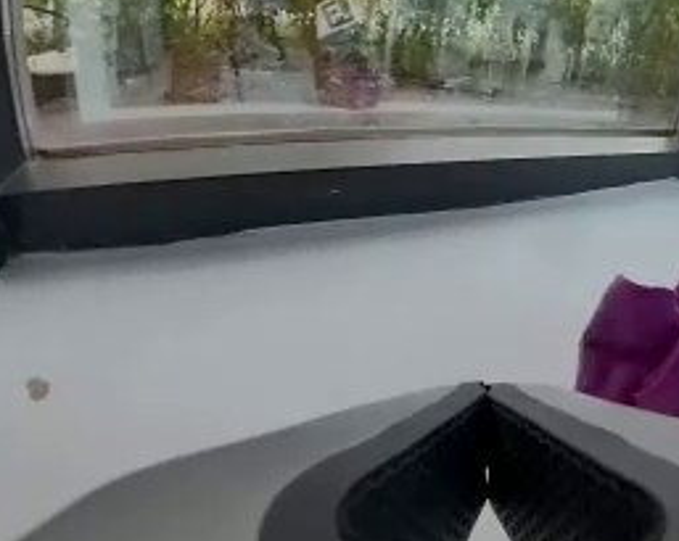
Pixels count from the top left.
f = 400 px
**depth of pixel (x=294, y=249)**
Approximately 12.9 in.

**Find the real distance, not the image one, between pixel (x=276, y=122) and pixel (x=627, y=463).**
Roughly 15.4 in.

**From the camera, how far is pixel (x=276, y=122)?**
It's roughly 15.2 in from the lens.

**Work out how far pixel (x=183, y=130) is from the camera's viewpoint.**
Estimated at 14.6 in.

**What is the depth value of pixel (x=516, y=164)?**
Estimated at 14.1 in.

**Which of these is closer to the viewer: pixel (x=397, y=468) or pixel (x=289, y=252)?**
The nearer one is pixel (x=397, y=468).

